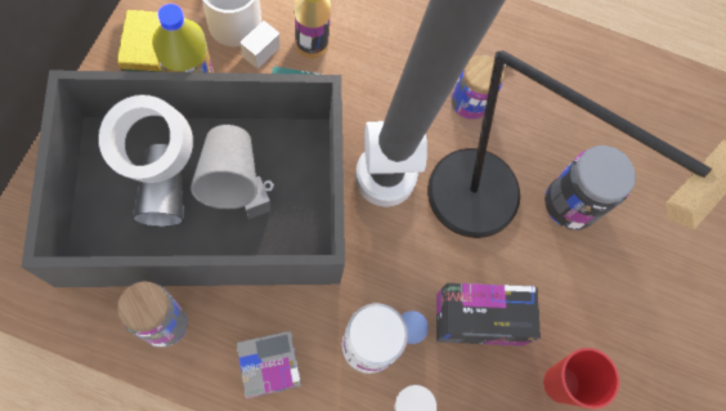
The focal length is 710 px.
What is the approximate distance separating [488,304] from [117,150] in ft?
1.691

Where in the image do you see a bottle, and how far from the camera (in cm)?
[312,19], 98.4 cm

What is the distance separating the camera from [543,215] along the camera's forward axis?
1.035m

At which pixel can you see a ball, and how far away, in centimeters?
[415, 326], 92.7 centimeters

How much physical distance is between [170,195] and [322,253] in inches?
8.65

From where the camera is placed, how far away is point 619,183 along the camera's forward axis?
2.996 feet

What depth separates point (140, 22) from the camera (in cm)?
104.9

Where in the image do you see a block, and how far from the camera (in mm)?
(260,44), 1036 mm

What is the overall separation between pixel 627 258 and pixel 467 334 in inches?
11.63

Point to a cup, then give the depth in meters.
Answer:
[158, 196], 0.928 meters

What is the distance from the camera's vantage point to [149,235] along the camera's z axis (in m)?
0.976

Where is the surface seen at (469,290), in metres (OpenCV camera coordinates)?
(0.136, 0.109, 0.911)

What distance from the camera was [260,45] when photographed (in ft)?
3.397

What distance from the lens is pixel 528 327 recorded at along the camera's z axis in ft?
2.962

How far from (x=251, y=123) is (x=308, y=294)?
0.877 ft

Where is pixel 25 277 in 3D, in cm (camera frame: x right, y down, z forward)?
(-45.0, 9.6, 94.9)

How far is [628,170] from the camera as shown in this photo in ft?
3.018

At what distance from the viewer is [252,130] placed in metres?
1.036
